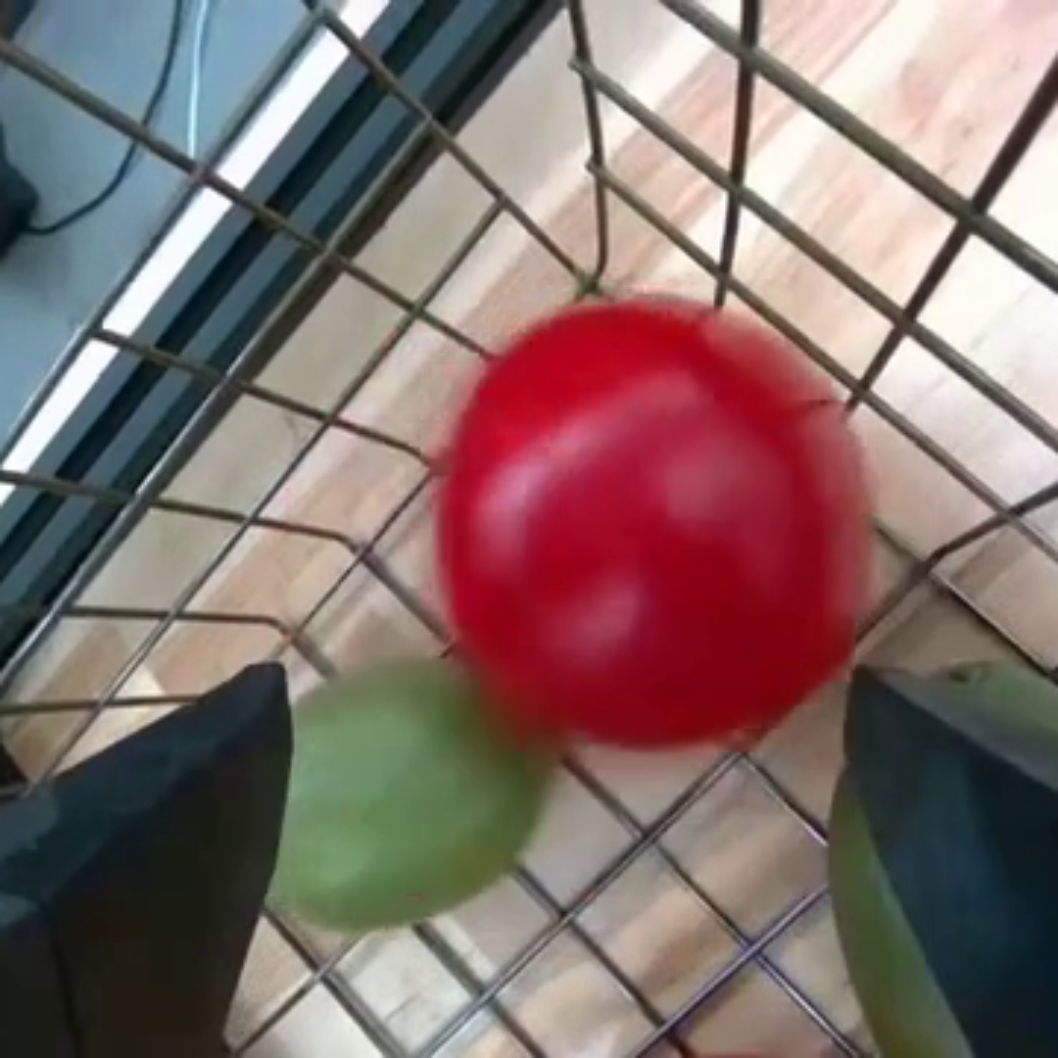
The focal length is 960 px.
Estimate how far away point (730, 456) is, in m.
0.118
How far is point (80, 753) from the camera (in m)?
0.236
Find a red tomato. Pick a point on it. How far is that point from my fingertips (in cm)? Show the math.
Where the fingertips would meet: at (575, 704), depth ≈ 11.0 cm
Red tomato: at (650, 498), depth ≈ 11.9 cm
Forward = object depth - fingertip depth = 11.9 - 11.0 = 0.9 cm
Right of the fingertips ≈ 1.0 cm
Down from the fingertips ≈ -2.4 cm
Distance = √(forward² + right² + down²) = √(0.9² + 1.0² + (-2.4)²) = 2.8 cm
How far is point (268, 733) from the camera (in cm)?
9.7
